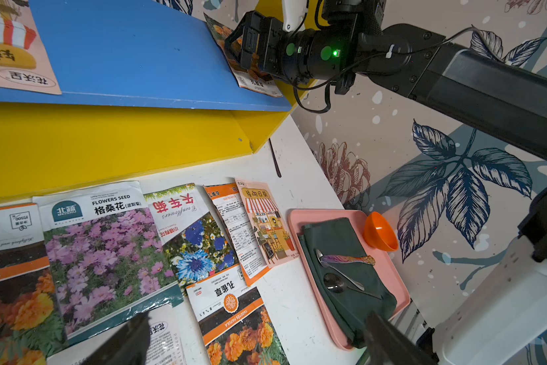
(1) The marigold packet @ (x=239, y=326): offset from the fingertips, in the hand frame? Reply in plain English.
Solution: That's 26 millimeters left, 210 millimeters down and 139 millimeters forward.
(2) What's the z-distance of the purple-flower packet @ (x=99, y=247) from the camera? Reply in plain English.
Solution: 259 millimeters.
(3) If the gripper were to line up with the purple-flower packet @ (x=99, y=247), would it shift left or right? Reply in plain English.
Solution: The purple-flower packet @ (x=99, y=247)? left.
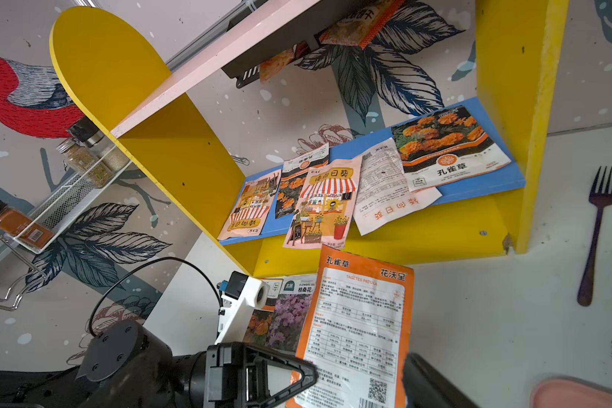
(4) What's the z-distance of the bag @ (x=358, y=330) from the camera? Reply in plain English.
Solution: 271 millimeters.
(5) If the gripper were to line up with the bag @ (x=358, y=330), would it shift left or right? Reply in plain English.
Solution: The bag @ (x=358, y=330)? right.
